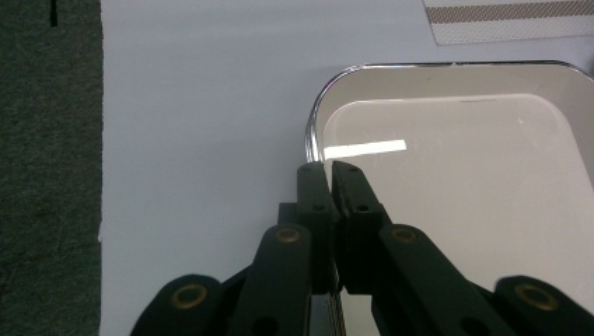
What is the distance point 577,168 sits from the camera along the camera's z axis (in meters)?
0.159

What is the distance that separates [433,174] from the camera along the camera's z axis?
0.502 ft

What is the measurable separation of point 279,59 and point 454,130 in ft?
0.328

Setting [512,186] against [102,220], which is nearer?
[102,220]

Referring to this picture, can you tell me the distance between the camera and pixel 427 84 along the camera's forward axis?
0.496 ft

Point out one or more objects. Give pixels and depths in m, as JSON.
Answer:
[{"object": "metal tray", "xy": [449, 210], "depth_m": 0.149}]

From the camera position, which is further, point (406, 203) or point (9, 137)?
point (9, 137)

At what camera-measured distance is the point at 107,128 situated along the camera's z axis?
0.143 metres

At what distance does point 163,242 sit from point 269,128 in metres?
0.072

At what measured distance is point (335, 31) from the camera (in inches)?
6.69

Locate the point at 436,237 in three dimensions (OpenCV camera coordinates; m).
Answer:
(0.066, 0.033, 0.144)

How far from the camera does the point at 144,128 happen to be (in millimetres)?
144

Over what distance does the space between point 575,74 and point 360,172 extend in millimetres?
131

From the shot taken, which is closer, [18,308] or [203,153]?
[203,153]

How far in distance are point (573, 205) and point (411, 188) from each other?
8.7 centimetres

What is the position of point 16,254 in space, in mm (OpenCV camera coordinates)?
(-667, 204, 716)

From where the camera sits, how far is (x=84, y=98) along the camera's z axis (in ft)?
2.676

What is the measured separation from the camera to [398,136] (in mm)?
155
